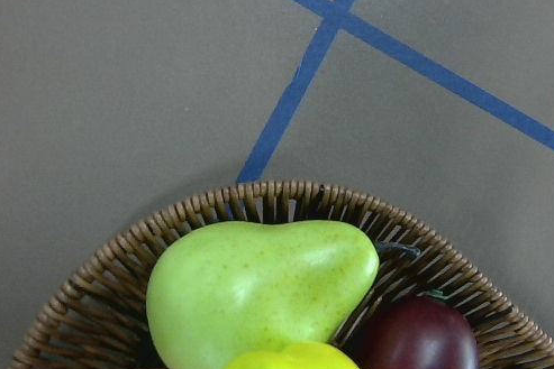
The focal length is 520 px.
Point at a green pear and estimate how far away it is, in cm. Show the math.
Location: (239, 287)
Opposite edges: (153, 341), (362, 232)
Size in the image = √((362 − 153)² + (341 − 232)²) = 236 px
True size ≈ 9.0 cm
Distance from the camera = focal length × true size / size in the image = 520 × 9.0 / 236 = 19.8 cm
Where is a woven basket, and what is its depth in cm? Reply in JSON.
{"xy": [87, 338], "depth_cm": 22.4}
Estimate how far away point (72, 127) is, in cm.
25.2
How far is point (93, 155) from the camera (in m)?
0.25
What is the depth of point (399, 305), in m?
0.23
